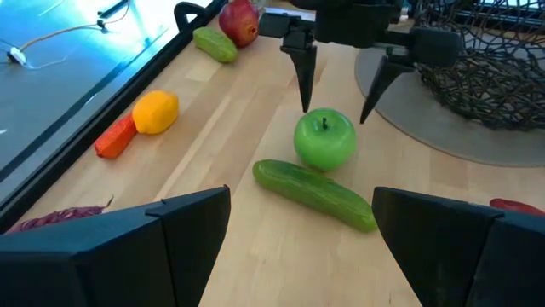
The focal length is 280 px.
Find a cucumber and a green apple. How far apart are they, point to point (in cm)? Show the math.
Cucumber: at (298, 182), depth ≈ 32.4 cm
Green apple: at (324, 137), depth ≈ 32.8 cm
Offset in the image plane ≈ 6.2 cm
Depth offset = 32.8 - 32.4 = 0.4 cm
Distance = sqrt(offset in the image plane^2 + depth offset^2) = sqrt(6.2^2 + 0.4^2) = 6.2 cm
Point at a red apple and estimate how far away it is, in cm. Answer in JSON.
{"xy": [239, 15], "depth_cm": 50.8}
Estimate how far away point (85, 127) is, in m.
0.40
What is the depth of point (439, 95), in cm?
43.7
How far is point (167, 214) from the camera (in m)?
0.06
